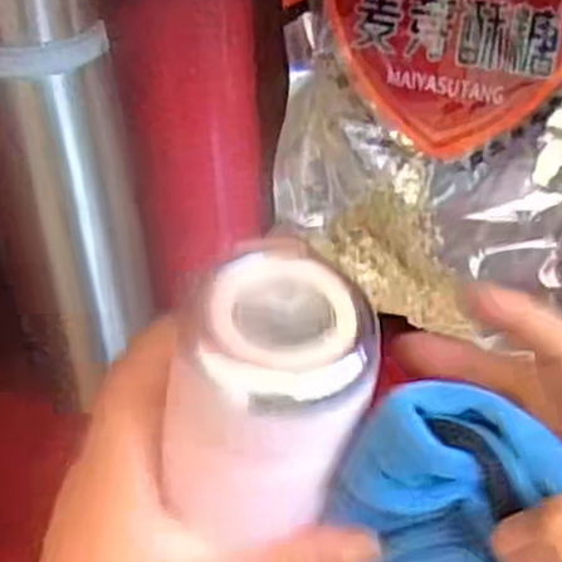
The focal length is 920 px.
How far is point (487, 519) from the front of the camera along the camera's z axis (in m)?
0.278

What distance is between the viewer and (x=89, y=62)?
40.2cm

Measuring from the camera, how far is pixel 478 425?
26.7 centimetres

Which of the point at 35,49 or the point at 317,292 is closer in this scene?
the point at 317,292

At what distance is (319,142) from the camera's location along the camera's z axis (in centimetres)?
51.6

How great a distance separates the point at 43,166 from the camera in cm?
42.0

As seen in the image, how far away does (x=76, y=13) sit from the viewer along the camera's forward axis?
395 mm

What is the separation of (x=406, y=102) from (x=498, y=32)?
0.191 feet

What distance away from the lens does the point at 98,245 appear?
449 mm

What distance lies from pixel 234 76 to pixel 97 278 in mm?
131

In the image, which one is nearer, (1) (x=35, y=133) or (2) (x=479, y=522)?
(2) (x=479, y=522)

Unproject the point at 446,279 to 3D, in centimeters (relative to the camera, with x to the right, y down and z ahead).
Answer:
(9.0, -0.1, 49.4)

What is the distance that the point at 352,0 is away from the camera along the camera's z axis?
1.555 ft

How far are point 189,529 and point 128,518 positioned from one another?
1.9 centimetres

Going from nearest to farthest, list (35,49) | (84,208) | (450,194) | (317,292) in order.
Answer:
(317,292), (35,49), (84,208), (450,194)

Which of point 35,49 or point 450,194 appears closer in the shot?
point 35,49

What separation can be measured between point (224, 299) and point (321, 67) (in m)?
0.269

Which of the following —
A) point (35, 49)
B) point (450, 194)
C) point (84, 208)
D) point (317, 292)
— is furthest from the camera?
point (450, 194)

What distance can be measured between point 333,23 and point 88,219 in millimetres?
162

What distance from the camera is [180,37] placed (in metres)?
0.466

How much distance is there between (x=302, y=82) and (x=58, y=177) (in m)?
0.144

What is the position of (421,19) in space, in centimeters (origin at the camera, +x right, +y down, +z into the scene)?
(7.1, -13.2, 46.3)

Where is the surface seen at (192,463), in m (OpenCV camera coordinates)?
(-0.027, 0.057, 0.287)
